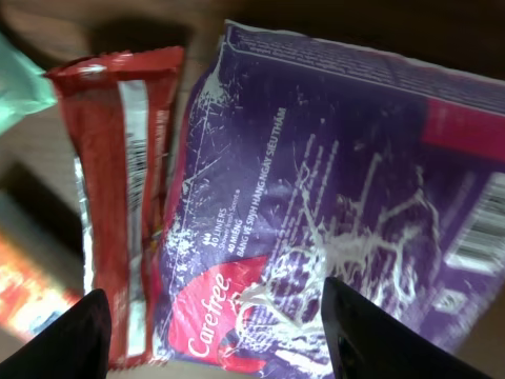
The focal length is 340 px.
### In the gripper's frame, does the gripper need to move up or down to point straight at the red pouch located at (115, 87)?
In the gripper frame, the vertical direction toward the red pouch located at (115, 87) is up.

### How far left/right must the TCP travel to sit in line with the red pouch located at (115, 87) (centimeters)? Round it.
Roughly 3 centimeters to the left for the red pouch located at (115, 87).

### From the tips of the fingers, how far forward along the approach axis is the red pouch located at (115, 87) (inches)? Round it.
Approx. 2 inches.

